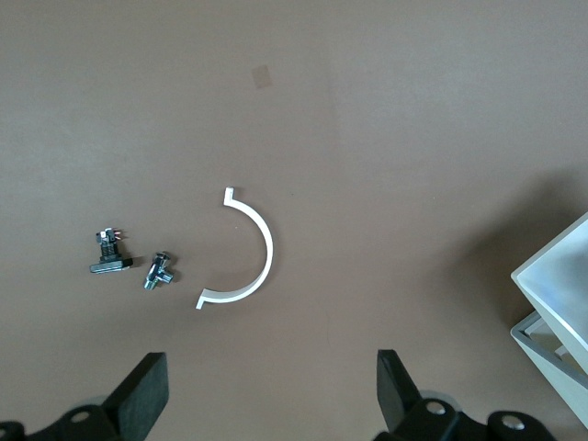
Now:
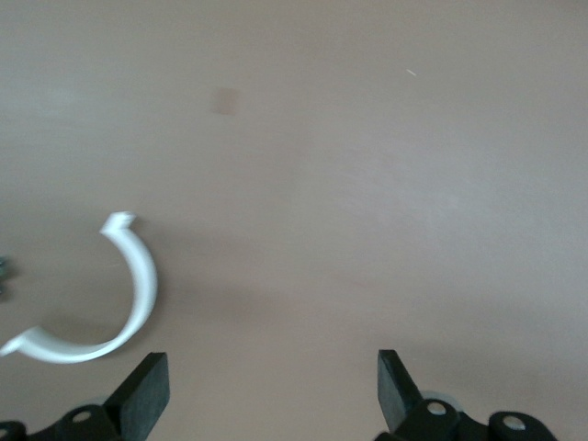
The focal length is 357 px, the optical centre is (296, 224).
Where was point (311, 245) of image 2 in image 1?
[366, 155]
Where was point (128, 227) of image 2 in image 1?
[233, 198]
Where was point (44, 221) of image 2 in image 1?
[178, 218]
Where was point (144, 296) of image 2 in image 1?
[268, 238]
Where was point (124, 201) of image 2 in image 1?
[224, 180]
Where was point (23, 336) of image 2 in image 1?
[202, 296]
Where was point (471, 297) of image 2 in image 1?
[500, 142]
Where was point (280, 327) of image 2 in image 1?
[368, 222]
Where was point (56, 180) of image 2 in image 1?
[173, 186]
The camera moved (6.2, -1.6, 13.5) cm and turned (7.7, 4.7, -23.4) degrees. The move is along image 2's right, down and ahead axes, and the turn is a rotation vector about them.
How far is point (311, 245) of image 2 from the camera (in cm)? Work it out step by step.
Same point in image 1: (366, 155)
Lens distortion: small
Corrected for the turn = (366, 155) rotated by (-7.7, -4.7, 23.4) degrees = (348, 230)
Shift in x = 348 - 311 = 37 px
Pixels from centre = 348 - 296 = 52 px
Depth = (focal length * move right - pixels from centre * move ahead) / shift = (357 * 6.2 - 52 * 13.5) / 37 = (2213.4 - 702) / 37 = 1511.4 / 37 = 40.8 cm
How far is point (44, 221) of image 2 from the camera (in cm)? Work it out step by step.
Same point in image 1: (178, 218)
Lens distortion: small
Corrected for the turn = (178, 218) rotated by (-7.7, -4.7, 23.4) degrees = (148, 211)
Shift in x = 148 - 44 = 104 px
Pixels from centre = 148 - 296 = -148 px
Depth = (focal length * move right - pixels from centre * move ahead) / shift = (357 * 6.2 - (-148) * 13.5) / 104 = (2213.4 - (-1998)) / 104 = 4211.4 / 104 = 40.5 cm
